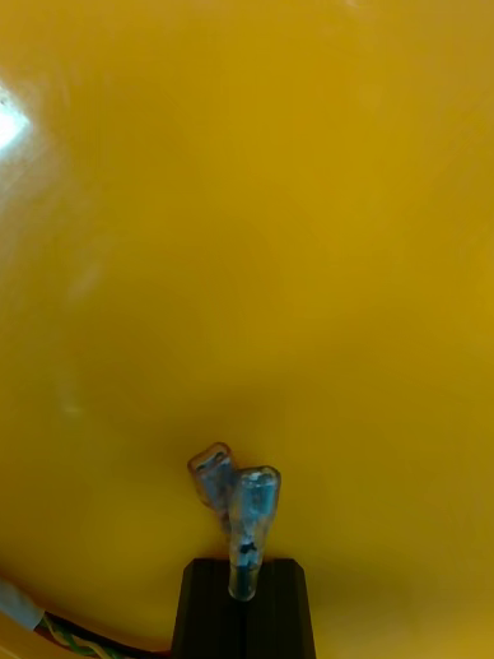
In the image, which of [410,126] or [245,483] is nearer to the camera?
[410,126]

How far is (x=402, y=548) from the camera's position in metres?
0.098

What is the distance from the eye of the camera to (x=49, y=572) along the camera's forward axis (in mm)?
106

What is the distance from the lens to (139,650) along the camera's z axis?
11.9cm

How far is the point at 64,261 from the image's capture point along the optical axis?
0.230 ft

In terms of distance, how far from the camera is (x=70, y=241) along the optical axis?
6.9cm

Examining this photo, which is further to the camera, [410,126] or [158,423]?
[158,423]

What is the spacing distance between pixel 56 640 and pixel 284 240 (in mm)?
108

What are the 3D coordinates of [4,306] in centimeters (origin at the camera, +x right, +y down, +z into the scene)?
(-3.6, -0.3, 7.4)

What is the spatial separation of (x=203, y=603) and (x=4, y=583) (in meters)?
0.047

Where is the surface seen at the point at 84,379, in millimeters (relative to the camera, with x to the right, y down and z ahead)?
(-26, 8, 80)

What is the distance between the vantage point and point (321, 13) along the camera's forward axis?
5.5 cm

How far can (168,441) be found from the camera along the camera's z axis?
0.086m

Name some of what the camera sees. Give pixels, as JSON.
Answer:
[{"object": "cable", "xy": [251, 504]}]

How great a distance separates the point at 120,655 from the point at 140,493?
54 millimetres

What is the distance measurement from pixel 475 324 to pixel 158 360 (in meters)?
0.048

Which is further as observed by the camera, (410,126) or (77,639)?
(77,639)

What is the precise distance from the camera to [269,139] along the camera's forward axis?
61 mm
